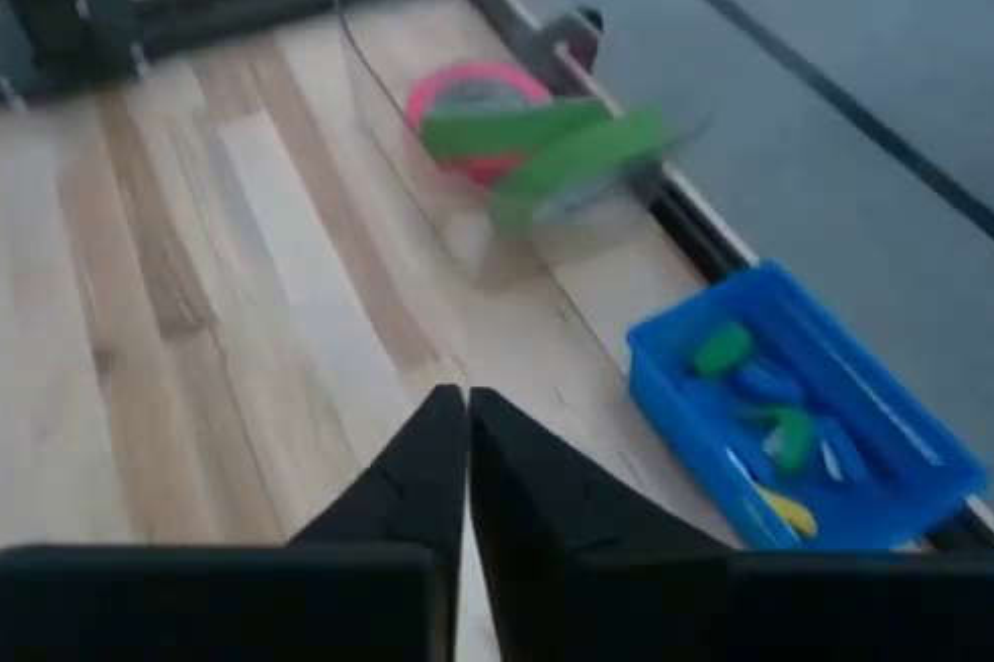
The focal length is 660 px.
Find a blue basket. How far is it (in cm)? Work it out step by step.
Position in the image: (804, 347)
Opposite edges: (706, 489), (871, 358)
Apparent span = √((871 - 706)² + (489 - 358)²) = 211 px
Physical span ≈ 11.7 cm
Depth = focal length · physical span / apparent span = 660 · 11.7 / 211 = 36.6 cm
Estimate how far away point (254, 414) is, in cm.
40.3
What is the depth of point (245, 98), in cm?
56.0
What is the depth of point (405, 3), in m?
0.63
